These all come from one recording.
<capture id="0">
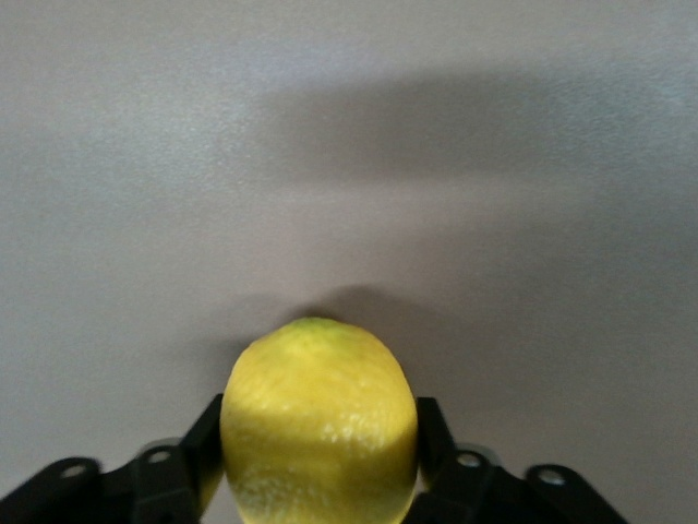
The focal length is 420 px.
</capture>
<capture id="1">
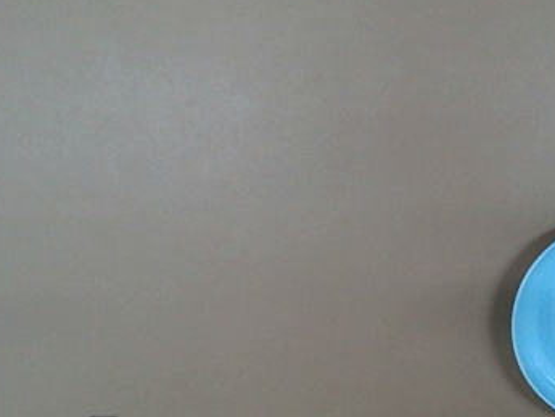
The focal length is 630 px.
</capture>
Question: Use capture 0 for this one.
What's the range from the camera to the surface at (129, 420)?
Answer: 173mm.

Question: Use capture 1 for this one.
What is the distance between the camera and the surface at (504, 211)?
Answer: 574mm.

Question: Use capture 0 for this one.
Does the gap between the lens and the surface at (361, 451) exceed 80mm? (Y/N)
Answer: Y.

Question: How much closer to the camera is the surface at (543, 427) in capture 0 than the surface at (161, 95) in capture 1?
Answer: 448mm.

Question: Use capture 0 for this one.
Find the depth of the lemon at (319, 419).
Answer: 113mm.

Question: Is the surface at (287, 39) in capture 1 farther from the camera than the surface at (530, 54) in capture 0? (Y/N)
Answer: Y.

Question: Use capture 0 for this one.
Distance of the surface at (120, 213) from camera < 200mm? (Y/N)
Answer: Y.

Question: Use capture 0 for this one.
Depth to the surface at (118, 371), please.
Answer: 167mm.

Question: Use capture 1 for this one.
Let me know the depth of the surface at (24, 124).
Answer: 635mm.

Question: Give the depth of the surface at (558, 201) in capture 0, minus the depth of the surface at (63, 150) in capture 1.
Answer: -490mm.

